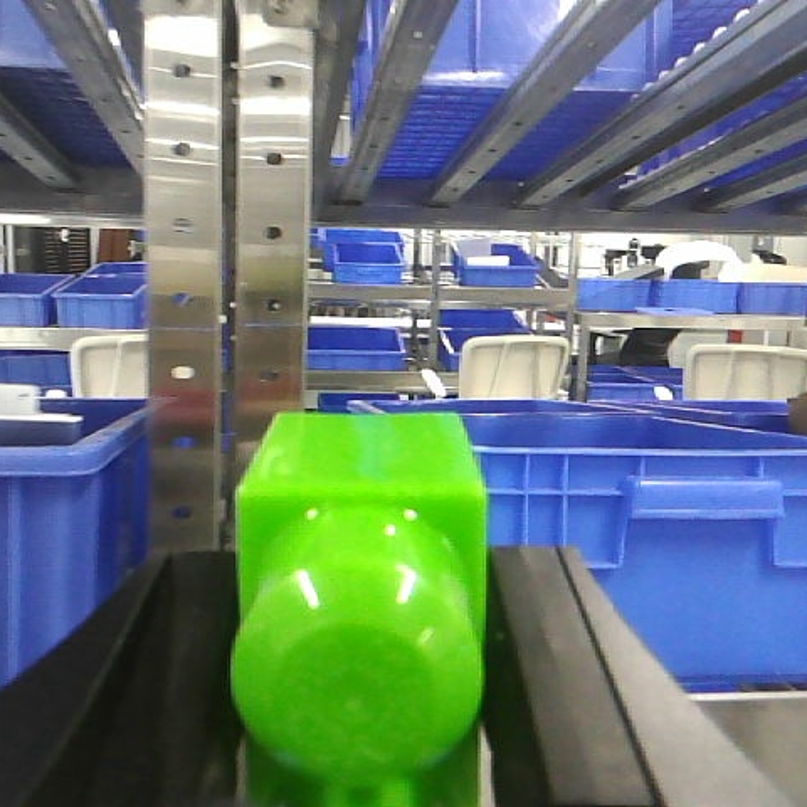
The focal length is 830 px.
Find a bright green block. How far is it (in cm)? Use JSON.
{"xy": [362, 511], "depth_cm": 9.2}
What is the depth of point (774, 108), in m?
0.89
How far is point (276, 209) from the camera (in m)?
0.58
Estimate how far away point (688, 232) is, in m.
1.45
